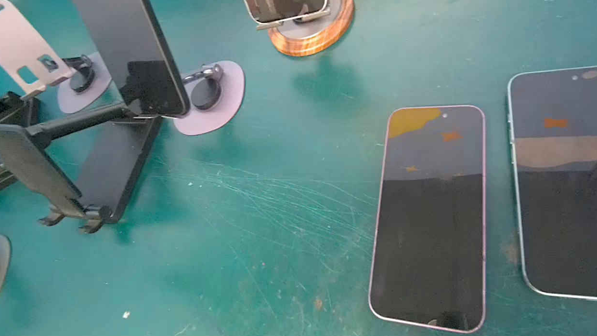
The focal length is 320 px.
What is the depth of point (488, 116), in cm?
24.4
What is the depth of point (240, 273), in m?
0.250
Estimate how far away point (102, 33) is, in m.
0.256
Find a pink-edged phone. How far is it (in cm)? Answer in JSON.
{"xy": [429, 247], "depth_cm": 21.5}
